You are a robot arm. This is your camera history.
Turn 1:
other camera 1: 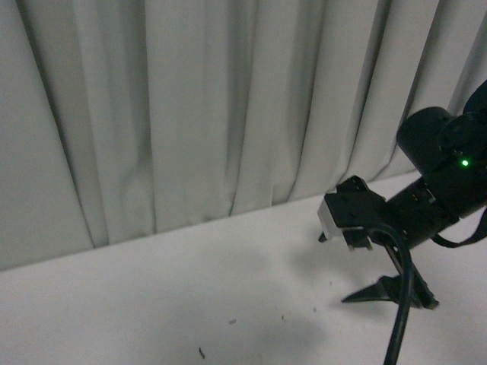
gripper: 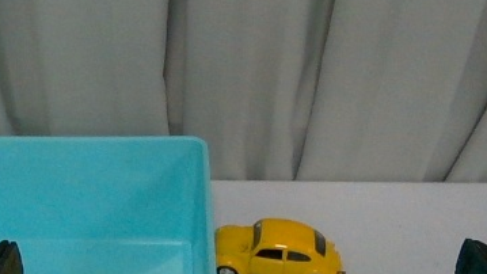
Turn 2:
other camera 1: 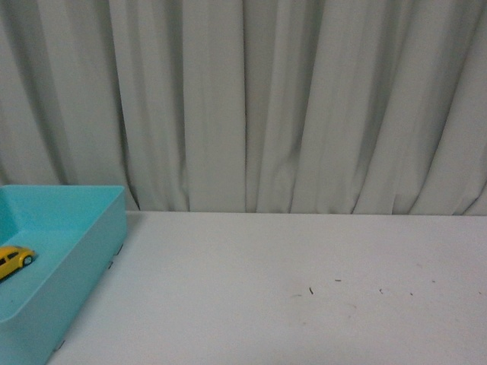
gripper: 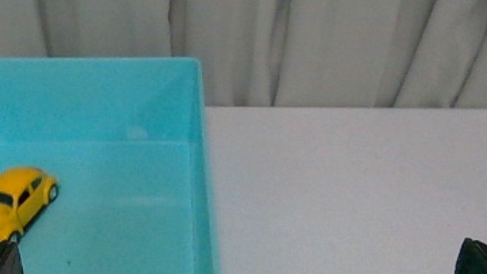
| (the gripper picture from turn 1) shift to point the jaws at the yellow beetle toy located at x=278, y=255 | right 6.5 centimetres, then down 22.1 centimetres |
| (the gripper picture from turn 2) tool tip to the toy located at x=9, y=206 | 37.4 centimetres |
